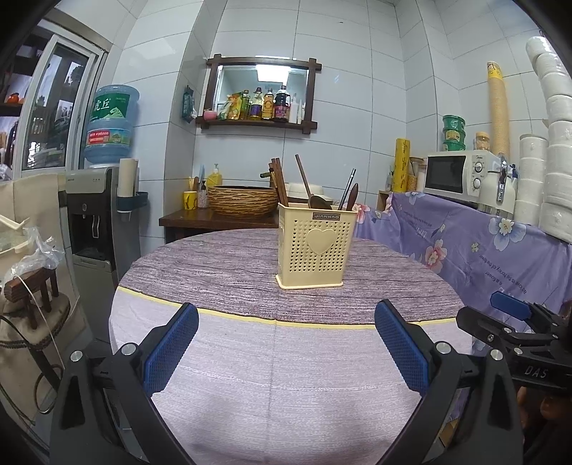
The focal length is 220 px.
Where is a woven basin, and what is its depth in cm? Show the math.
Location: (233, 200)
Edge pixels: (241, 216), (243, 186)
Apparent span = √((243 − 241)² + (216 − 186)²) = 30 px
Physical span ≈ 13.9 cm
Distance from the camera = focal length × physical span / apparent span = 220 × 13.9 / 30 = 101.9 cm
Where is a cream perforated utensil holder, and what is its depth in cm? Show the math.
Location: (314, 239)
Edge pixels: (278, 245), (349, 248)
Apparent span = √((349 − 278)² + (248 − 245)²) = 71 px
Physical span ≈ 13.7 cm
Distance from the camera = focal length × physical span / apparent span = 220 × 13.7 / 71 = 42.5 cm
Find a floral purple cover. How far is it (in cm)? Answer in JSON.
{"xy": [414, 218], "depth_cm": 100.8}
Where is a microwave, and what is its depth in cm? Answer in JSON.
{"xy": [455, 175], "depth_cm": 78.2}
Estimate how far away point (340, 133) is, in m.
1.308
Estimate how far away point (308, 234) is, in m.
0.382
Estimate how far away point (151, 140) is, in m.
0.868
